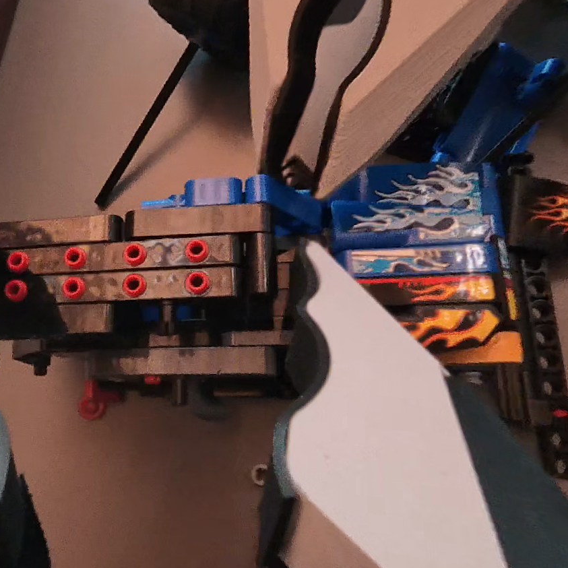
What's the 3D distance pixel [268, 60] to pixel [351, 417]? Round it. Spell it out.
Nine centimetres
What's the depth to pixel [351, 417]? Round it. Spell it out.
Nine centimetres
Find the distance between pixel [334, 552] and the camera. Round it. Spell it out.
Seven centimetres
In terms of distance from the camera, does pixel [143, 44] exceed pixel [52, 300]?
Yes
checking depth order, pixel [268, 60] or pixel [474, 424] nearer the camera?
Pixel [474, 424]
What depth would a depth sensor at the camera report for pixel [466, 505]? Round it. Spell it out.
Eight centimetres
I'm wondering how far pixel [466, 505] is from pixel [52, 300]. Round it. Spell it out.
Ten centimetres
